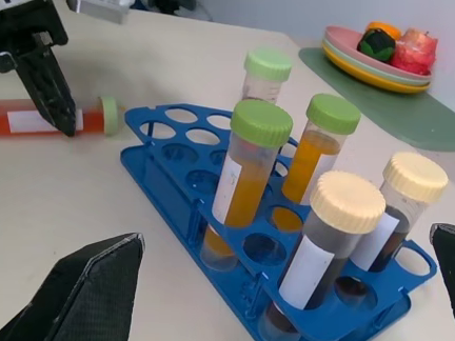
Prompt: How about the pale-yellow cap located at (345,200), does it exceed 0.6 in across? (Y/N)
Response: Y

